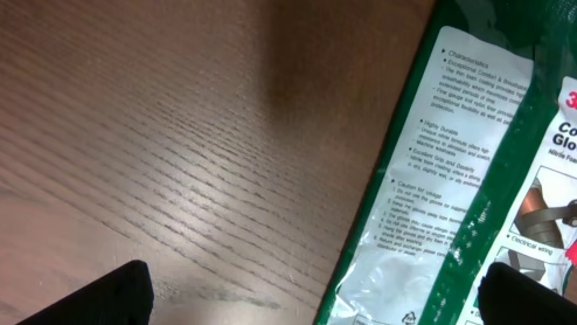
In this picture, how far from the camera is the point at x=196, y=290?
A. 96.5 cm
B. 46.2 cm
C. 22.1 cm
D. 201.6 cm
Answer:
C
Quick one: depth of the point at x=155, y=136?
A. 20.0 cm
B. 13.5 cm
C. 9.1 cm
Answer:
A
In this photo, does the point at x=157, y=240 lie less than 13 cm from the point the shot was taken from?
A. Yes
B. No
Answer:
B
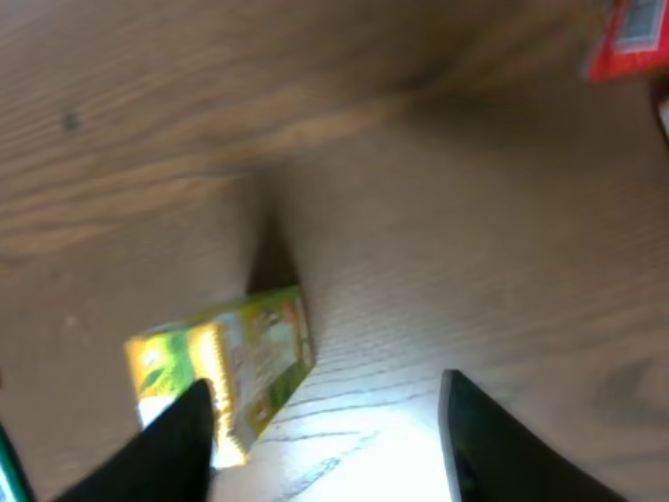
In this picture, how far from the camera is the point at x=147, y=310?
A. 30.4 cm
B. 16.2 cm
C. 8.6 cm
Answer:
A
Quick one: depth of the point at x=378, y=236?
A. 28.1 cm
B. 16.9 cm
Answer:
A
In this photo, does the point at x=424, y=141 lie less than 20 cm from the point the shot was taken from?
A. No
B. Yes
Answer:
A
